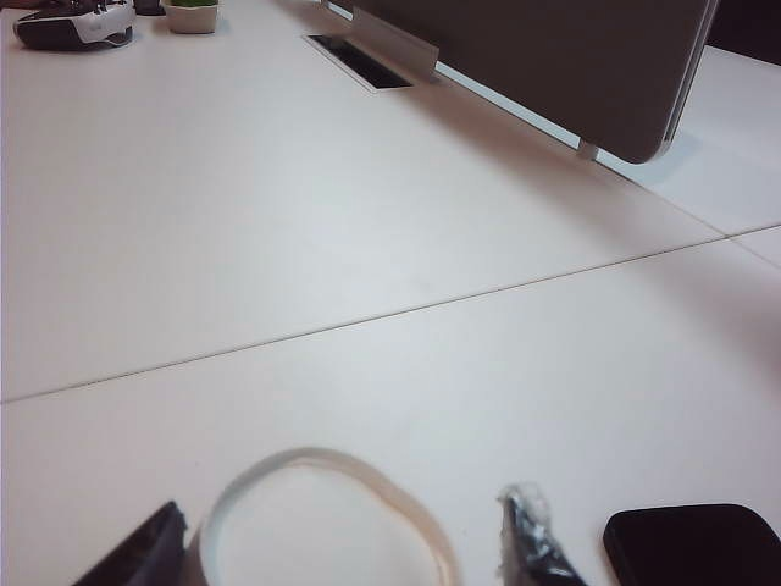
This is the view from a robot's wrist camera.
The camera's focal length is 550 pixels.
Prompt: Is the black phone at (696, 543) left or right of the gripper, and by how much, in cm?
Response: Estimate: 14.2 cm to the right.

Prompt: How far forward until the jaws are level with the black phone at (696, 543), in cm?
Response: Around 9.6 cm forward.

